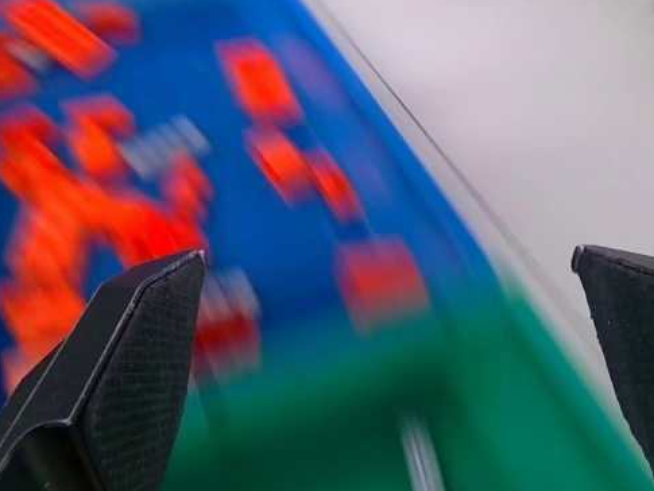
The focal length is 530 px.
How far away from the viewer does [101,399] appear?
0.06 meters

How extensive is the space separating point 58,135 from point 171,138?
6.6 cm

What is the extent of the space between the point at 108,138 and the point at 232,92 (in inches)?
3.24

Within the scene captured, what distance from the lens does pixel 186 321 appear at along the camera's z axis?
91mm

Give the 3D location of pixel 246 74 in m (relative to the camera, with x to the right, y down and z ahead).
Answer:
(-0.053, -0.113, 0.347)

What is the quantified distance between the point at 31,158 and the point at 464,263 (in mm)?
242

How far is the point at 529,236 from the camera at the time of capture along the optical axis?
1.021 feet

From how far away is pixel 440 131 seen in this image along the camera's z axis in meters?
0.36

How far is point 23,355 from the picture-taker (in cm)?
22.3

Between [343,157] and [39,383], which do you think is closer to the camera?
[39,383]

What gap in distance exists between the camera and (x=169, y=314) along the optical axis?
82 millimetres

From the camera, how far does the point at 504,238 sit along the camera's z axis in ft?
1.00

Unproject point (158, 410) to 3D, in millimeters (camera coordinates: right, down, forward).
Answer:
(-24, 24, 76)

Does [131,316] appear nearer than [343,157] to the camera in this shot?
Yes

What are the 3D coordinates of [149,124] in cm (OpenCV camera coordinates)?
(-10.8, -7.4, 31.9)

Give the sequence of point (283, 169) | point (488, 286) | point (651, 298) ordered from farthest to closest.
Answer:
point (283, 169), point (488, 286), point (651, 298)

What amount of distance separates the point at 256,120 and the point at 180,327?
0.25 meters

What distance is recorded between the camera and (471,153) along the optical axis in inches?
13.80

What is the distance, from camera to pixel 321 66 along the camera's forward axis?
311mm

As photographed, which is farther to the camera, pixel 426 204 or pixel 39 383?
pixel 426 204

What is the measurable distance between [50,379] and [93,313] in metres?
0.01

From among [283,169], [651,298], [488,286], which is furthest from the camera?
[283,169]

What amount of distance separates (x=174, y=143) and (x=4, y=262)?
11.3 centimetres
